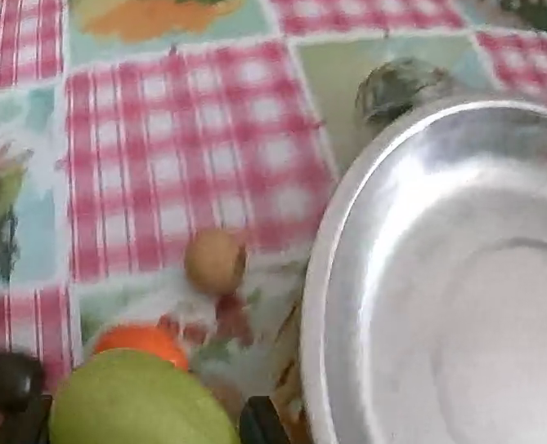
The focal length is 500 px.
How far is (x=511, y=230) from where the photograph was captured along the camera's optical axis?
0.228 meters

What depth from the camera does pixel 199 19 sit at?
0.901 ft

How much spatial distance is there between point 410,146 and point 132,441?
168 millimetres

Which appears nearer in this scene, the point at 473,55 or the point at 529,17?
the point at 473,55

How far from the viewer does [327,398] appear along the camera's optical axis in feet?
0.514

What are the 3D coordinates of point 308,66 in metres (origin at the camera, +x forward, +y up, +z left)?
(0.263, 0.083, -0.022)

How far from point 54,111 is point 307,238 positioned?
14.6 centimetres

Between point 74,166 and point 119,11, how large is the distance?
0.114 m

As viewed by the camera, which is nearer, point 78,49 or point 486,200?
point 486,200

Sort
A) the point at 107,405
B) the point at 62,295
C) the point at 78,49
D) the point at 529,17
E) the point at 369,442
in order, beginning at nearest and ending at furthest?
the point at 107,405
the point at 369,442
the point at 62,295
the point at 78,49
the point at 529,17

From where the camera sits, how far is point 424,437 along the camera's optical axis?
0.183 m

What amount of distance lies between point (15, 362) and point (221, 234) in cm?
9.4

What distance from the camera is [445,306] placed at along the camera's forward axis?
20.9 cm

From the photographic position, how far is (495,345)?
20.3 cm

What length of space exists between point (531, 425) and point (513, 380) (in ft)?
0.072

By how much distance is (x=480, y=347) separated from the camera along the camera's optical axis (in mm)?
202

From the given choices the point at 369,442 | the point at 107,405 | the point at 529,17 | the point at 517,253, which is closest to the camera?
the point at 107,405

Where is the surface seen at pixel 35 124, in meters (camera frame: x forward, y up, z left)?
(0.238, 0.054, 0.121)

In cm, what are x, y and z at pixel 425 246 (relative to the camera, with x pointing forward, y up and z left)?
(21.9, -1.0, -6.9)

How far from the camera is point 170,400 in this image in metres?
0.090

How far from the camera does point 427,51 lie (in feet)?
0.906

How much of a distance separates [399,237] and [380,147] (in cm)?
4.1

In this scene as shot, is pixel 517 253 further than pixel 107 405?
Yes
